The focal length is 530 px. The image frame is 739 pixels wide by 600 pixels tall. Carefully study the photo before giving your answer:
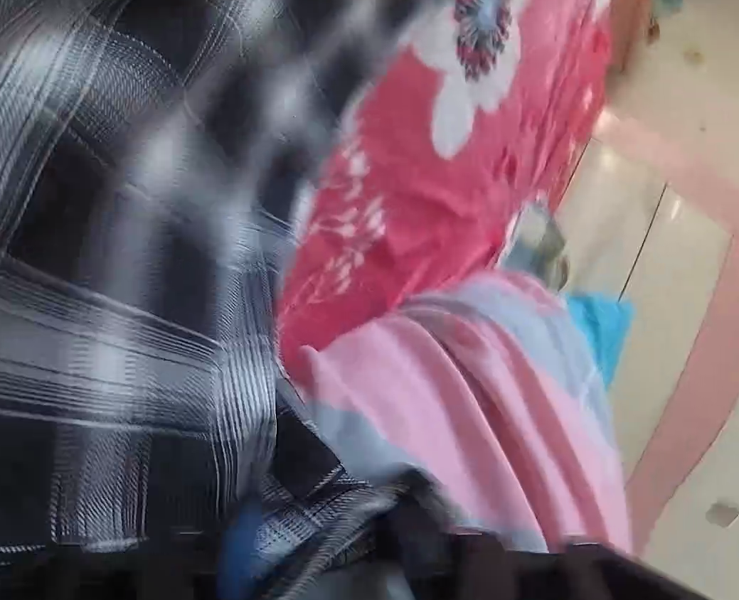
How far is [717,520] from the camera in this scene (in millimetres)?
855

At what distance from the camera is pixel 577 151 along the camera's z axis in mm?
935

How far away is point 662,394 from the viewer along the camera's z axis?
2.954 ft

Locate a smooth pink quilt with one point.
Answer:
[444,405]

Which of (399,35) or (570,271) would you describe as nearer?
(399,35)

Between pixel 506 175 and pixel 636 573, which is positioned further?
pixel 506 175

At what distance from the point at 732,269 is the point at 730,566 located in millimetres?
626

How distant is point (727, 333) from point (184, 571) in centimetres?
113.7

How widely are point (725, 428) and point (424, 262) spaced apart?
2.809ft

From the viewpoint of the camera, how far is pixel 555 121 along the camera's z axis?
708 mm

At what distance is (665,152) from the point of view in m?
0.987

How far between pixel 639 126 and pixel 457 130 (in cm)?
94.9

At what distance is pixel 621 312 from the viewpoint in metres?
0.610

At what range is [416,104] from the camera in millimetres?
312

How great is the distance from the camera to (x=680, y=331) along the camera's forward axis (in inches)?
36.20

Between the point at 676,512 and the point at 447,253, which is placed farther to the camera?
the point at 676,512

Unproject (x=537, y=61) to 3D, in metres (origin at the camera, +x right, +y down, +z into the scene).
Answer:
(0.182, -0.263, 0.515)

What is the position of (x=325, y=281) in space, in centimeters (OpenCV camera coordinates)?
(-2.6, -1.1, 30.9)
